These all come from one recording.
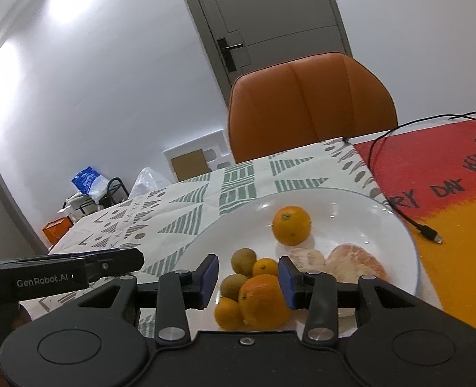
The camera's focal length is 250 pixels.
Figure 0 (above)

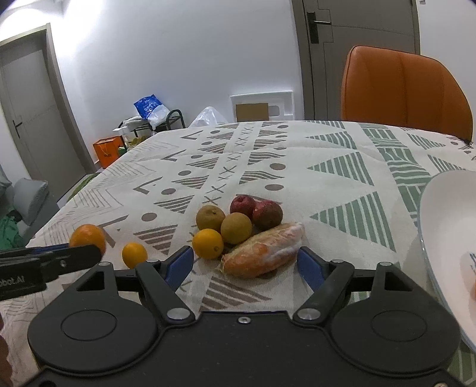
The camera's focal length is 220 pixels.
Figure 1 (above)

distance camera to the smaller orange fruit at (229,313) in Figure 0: 182 millimetres
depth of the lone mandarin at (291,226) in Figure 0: 235 millimetres
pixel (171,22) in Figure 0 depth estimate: 1344 millimetres
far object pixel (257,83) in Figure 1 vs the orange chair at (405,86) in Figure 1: pixel (257,83) in Figure 1
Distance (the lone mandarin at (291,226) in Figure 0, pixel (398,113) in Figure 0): 1203 millimetres
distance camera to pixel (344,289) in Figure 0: 82 millimetres
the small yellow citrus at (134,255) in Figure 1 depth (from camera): 168 millimetres
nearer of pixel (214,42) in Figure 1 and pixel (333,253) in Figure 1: pixel (333,253) in Figure 1
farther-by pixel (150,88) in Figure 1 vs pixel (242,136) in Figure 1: 1317 millimetres
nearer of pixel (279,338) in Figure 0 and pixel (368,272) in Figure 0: pixel (279,338) in Figure 0
